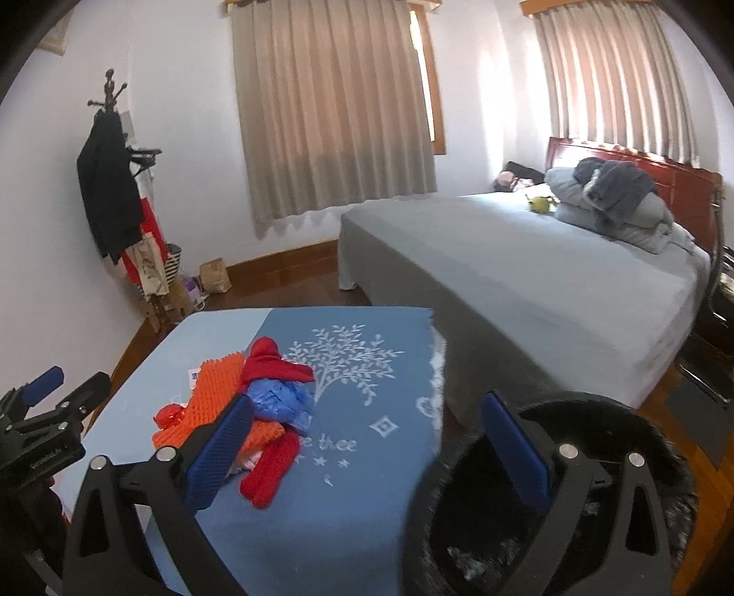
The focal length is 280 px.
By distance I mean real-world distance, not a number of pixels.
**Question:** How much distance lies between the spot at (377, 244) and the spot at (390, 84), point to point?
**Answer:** The segment joining the spot at (377, 244) and the spot at (390, 84) has a length of 5.3 feet.

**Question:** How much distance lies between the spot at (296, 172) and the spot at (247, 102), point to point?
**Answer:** The segment joining the spot at (296, 172) and the spot at (247, 102) has a length of 2.3 feet.

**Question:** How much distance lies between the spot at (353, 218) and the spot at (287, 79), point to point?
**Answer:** The segment joining the spot at (353, 218) and the spot at (287, 79) has a length of 4.2 feet.

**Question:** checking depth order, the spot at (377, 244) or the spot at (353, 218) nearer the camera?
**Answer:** Of the spot at (377, 244) and the spot at (353, 218), nearest the camera position is the spot at (377, 244).

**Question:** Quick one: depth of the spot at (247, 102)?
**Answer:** From the viewpoint of this photo, the spot at (247, 102) is 4.8 feet away.

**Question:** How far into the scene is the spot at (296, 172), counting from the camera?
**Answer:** From where the picture was taken, the spot at (296, 172) is about 6.1 feet away.

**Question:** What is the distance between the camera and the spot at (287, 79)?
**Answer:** Relative to the camera, the spot at (287, 79) sits at a depth of 4.9 feet.

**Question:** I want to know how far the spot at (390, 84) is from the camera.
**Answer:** Judging by eye, the spot at (390, 84) is 5.6 feet from the camera.

